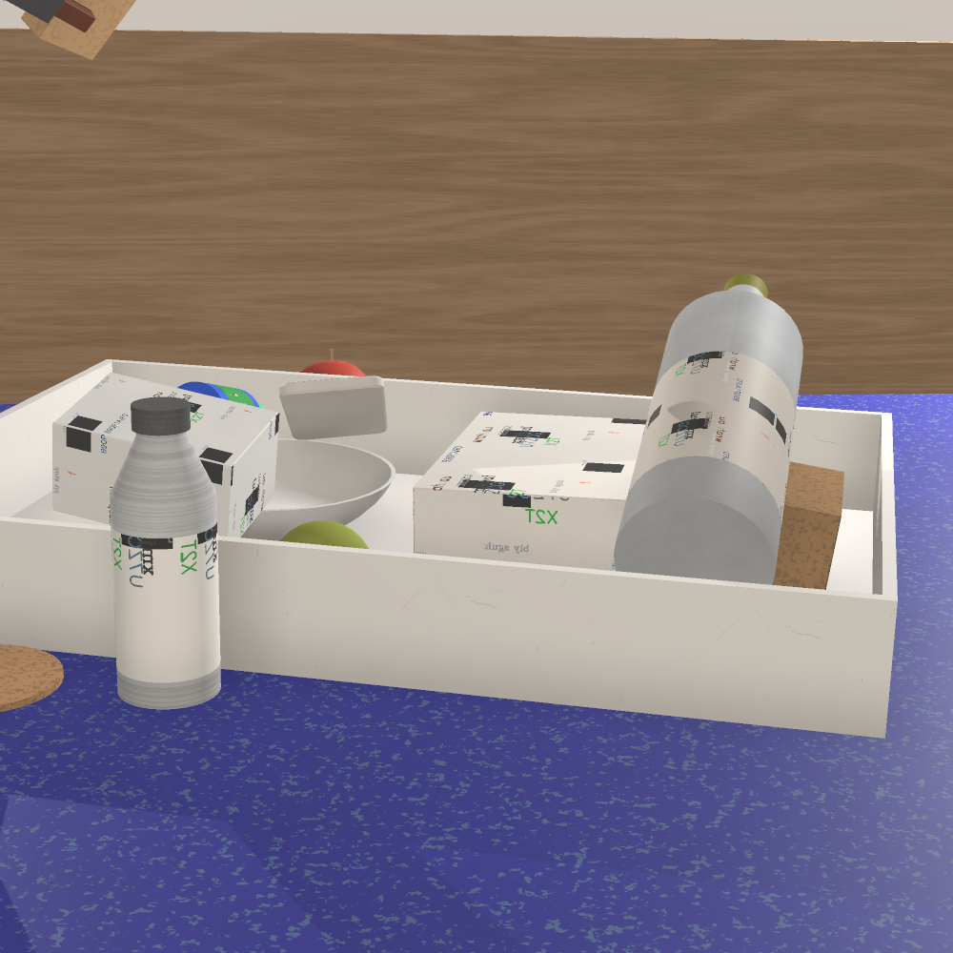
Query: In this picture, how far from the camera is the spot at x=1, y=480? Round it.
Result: 121 centimetres
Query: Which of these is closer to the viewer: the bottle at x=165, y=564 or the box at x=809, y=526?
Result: the bottle
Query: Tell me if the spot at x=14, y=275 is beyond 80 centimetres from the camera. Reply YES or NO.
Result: YES
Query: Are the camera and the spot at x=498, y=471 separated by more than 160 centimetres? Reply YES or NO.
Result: NO
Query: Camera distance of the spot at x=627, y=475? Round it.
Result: 113 centimetres
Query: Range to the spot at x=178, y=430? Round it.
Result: 90 centimetres
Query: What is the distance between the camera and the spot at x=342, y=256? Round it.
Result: 169 centimetres
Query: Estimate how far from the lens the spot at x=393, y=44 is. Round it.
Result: 164 centimetres
